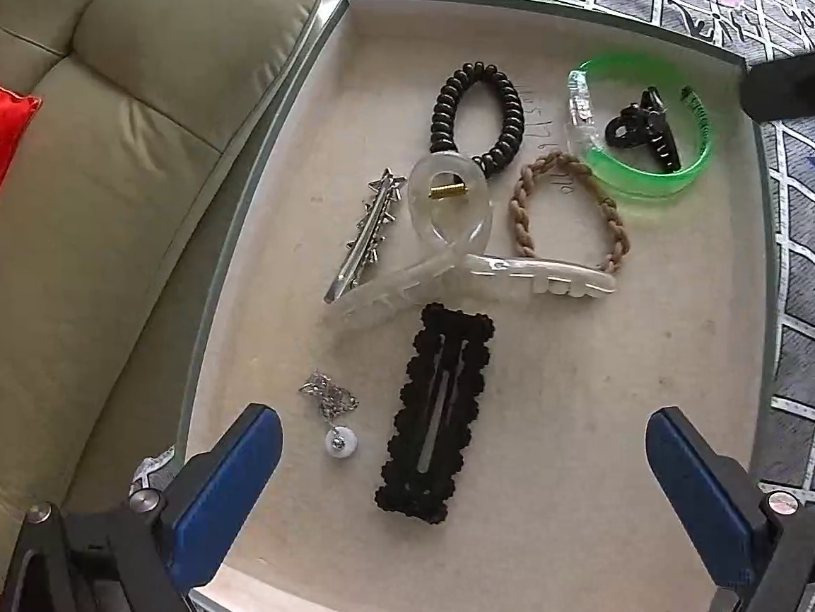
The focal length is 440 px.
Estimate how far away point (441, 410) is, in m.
0.157
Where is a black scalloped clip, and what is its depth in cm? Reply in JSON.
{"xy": [442, 388], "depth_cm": 15.9}
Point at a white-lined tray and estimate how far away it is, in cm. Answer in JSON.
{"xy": [560, 583], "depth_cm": 14.3}
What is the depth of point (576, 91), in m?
0.182
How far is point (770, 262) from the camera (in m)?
0.143
